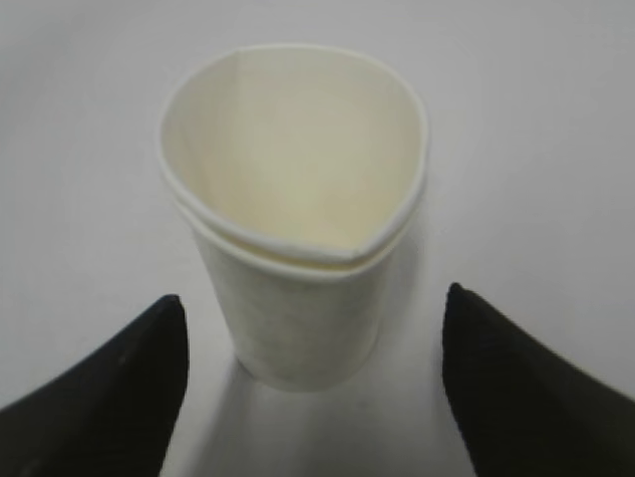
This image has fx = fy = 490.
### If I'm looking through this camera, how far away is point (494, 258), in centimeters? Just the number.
20.1

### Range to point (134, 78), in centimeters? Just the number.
29.4

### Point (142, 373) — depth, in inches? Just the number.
3.7

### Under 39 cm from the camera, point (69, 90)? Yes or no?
yes

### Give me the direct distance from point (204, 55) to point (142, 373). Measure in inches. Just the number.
10.2

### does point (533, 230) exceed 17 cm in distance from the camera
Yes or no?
yes

